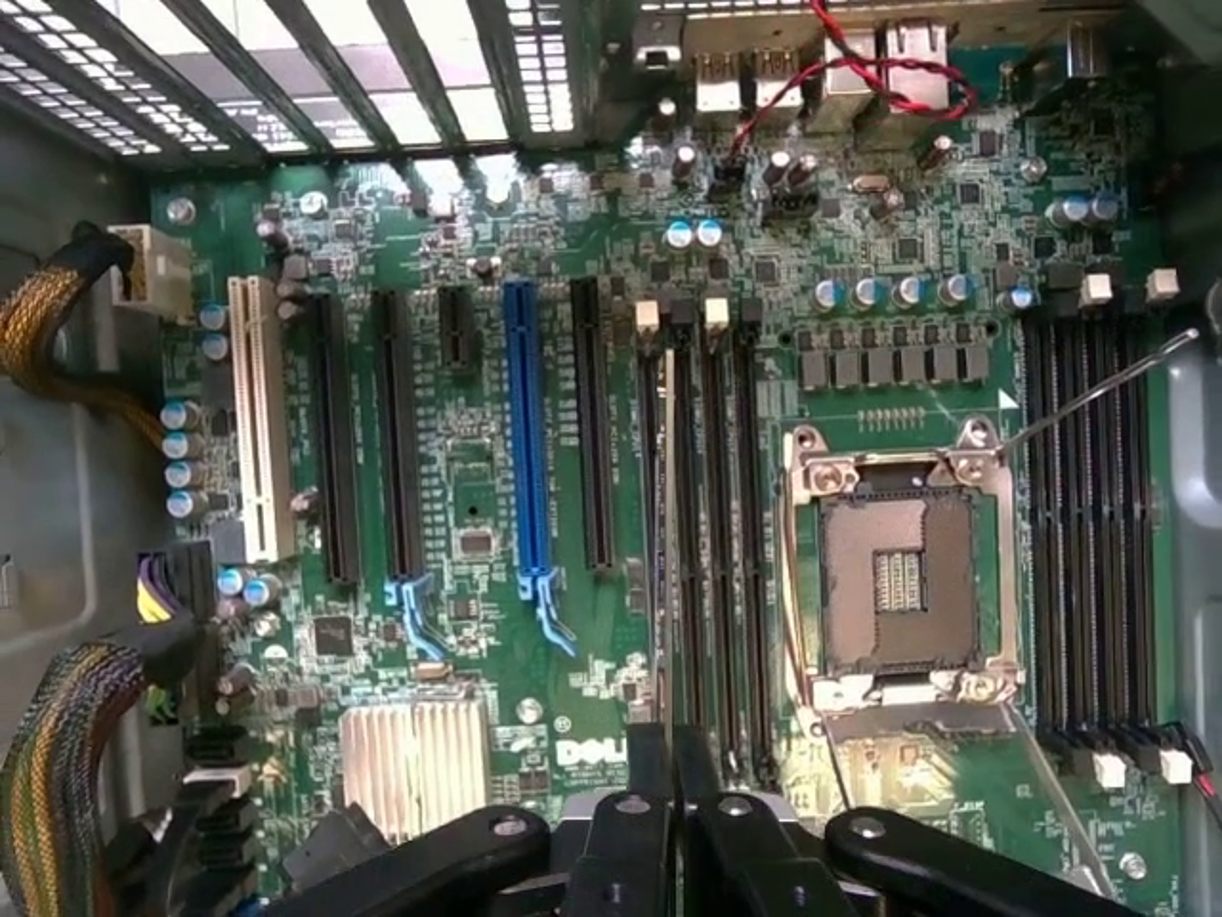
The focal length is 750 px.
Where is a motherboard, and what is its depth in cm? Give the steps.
Pixel: (562, 449)
Edges: (166, 474), (1165, 482)
Apparent span = √((1165 - 166)² + (482 - 474)²) = 999 px
Real span ≈ 31.6 cm
Depth = focal length · real span / apparent span = 750 · 31.6 / 999 = 23.7 cm
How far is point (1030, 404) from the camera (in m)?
0.238
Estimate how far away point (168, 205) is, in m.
0.233
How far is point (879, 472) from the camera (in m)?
0.240
